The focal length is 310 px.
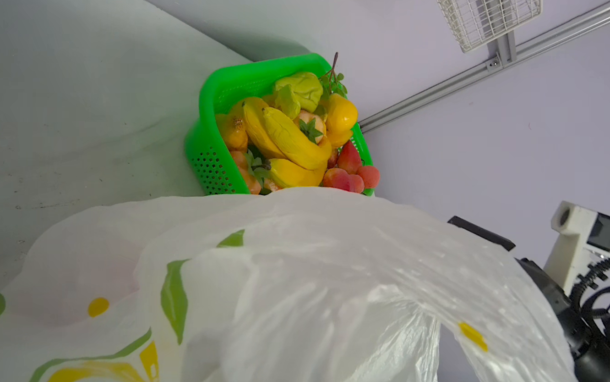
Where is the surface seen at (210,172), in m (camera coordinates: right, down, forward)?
(-0.112, -0.020, 0.365)

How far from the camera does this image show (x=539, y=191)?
70.5 centimetres

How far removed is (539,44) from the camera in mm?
704

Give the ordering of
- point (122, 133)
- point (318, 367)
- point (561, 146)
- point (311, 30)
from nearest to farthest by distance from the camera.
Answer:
point (318, 367)
point (122, 133)
point (311, 30)
point (561, 146)

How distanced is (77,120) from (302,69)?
328 mm

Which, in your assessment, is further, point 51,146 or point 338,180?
point 338,180

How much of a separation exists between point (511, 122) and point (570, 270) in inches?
22.16

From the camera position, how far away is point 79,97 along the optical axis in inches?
12.27

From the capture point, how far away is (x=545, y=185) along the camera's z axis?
27.51 inches

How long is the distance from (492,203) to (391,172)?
26.7 centimetres

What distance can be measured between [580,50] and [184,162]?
2.783ft

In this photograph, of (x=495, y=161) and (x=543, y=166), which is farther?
(x=495, y=161)

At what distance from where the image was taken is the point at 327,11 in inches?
20.58

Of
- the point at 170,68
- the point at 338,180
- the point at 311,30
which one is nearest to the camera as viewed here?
the point at 170,68

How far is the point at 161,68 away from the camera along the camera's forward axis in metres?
0.402

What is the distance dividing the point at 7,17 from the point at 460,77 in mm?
860

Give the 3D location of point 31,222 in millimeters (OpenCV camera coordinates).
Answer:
(-227, 24, 256)

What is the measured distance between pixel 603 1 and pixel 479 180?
0.406 m

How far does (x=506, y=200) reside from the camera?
0.740 meters

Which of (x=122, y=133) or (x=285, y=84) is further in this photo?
(x=285, y=84)

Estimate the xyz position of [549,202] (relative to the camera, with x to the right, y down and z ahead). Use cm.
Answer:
(54.5, 2.3, 69.3)

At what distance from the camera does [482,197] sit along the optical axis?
2.525 ft

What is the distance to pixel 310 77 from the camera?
19.65 inches
